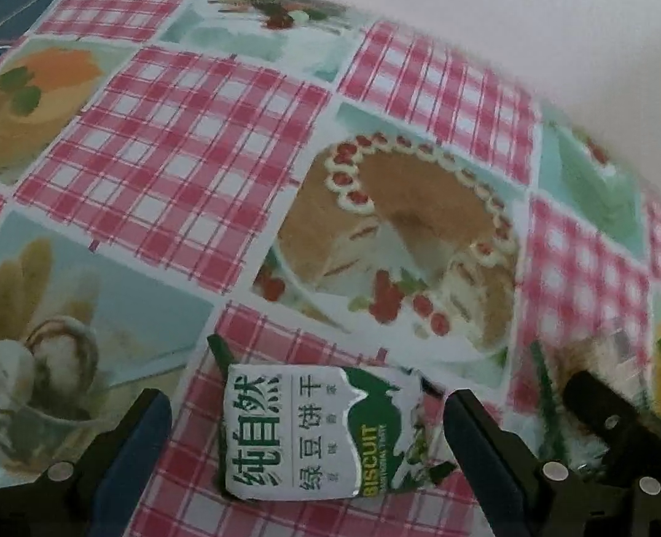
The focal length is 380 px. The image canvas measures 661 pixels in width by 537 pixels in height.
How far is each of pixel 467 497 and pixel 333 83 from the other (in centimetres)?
20.9

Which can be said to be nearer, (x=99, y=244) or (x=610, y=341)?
(x=99, y=244)

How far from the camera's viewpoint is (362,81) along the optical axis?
0.194m

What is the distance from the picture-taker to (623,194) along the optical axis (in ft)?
0.713

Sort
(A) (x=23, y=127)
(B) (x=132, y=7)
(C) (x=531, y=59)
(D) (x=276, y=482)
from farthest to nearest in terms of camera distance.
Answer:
(C) (x=531, y=59) → (B) (x=132, y=7) → (A) (x=23, y=127) → (D) (x=276, y=482)

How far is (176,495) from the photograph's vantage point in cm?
10.2

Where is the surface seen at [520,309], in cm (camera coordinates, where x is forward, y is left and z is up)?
(16.4, -9.2, -1.8)

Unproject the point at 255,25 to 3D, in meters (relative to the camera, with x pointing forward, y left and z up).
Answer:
(0.196, 0.043, 0.151)

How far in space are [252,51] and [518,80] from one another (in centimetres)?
19.7

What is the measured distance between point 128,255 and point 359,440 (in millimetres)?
109

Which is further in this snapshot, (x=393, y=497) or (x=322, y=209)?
(x=322, y=209)

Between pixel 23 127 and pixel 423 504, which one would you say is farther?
pixel 23 127

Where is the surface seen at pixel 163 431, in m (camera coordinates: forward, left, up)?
(0.093, 0.047, -0.046)

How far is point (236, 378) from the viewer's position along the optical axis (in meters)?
0.102

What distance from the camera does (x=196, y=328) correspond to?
0.424 ft

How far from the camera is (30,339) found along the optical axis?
110 millimetres

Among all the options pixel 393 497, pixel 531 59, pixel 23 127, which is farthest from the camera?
pixel 531 59

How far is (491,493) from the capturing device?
0.240ft

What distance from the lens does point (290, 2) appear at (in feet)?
0.693

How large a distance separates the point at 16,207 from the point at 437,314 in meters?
0.198

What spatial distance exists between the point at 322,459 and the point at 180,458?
0.050m

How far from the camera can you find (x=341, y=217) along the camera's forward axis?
16.3 cm

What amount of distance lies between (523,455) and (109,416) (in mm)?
128
